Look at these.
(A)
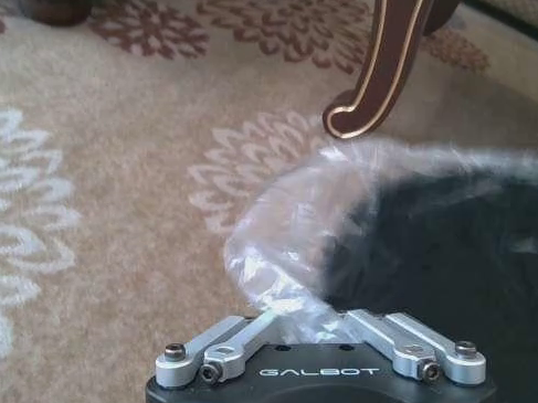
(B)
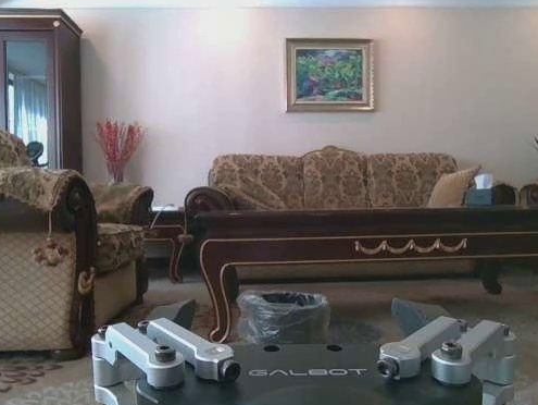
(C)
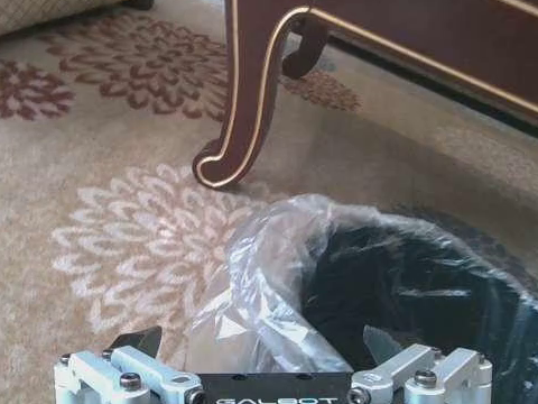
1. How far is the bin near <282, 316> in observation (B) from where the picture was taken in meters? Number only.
1.10
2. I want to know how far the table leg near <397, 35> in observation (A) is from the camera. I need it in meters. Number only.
0.60
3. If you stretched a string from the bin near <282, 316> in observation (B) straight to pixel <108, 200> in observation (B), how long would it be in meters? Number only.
1.46
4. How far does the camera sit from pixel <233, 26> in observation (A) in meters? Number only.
0.91
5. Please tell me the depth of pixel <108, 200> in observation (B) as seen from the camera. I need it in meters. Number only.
2.23
